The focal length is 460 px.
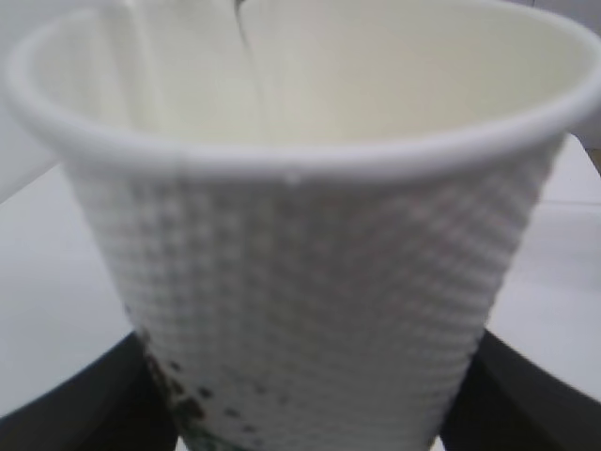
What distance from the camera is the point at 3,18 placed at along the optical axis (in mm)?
463

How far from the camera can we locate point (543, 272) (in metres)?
0.336

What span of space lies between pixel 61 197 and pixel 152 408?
44.6cm

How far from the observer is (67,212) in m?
0.443

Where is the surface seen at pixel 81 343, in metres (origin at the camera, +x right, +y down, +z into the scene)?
(-0.143, 0.087, 0.304)

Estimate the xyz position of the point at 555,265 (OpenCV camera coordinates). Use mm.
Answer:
(187, 40, 342)

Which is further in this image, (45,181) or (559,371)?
(45,181)

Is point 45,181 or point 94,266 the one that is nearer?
point 94,266

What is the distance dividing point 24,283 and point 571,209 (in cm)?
45.0

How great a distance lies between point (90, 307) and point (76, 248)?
0.272 feet

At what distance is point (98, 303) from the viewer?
1.099ft

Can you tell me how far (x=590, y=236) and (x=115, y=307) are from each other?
36.4 centimetres

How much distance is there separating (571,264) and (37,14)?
556 mm

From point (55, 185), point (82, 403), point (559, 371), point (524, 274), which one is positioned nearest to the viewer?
point (82, 403)

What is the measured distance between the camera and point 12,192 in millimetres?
486

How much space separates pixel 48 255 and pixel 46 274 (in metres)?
0.028

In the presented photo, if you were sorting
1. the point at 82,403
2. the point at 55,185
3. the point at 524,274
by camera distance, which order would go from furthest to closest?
the point at 55,185, the point at 524,274, the point at 82,403

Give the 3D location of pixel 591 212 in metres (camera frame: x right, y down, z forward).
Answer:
(0.244, 0.002, 0.392)

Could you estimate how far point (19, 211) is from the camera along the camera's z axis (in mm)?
451

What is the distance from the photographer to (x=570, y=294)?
316 mm

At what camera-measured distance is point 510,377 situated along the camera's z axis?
0.071 m

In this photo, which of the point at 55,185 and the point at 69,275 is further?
the point at 55,185

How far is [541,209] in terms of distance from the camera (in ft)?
1.321
